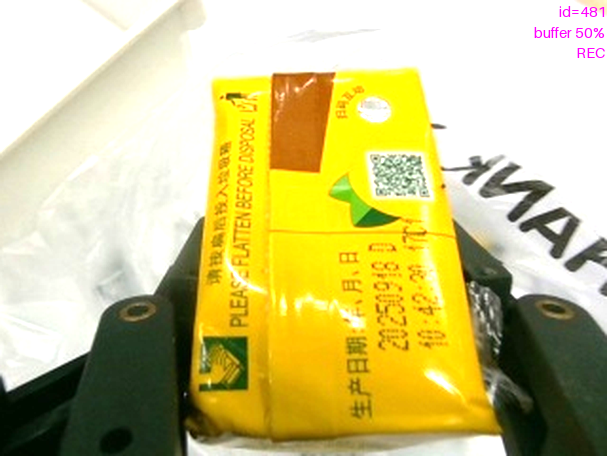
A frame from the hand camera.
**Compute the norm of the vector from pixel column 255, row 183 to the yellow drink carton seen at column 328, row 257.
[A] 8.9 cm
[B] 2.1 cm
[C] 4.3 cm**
B

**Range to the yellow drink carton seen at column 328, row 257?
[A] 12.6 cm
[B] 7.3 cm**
B

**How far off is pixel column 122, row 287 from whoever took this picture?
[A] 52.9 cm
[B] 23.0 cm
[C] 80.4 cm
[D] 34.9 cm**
B

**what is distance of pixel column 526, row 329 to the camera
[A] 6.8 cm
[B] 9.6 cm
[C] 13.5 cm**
A

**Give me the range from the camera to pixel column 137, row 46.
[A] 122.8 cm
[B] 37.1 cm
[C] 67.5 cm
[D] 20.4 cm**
D

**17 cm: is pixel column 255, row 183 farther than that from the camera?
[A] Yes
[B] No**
B

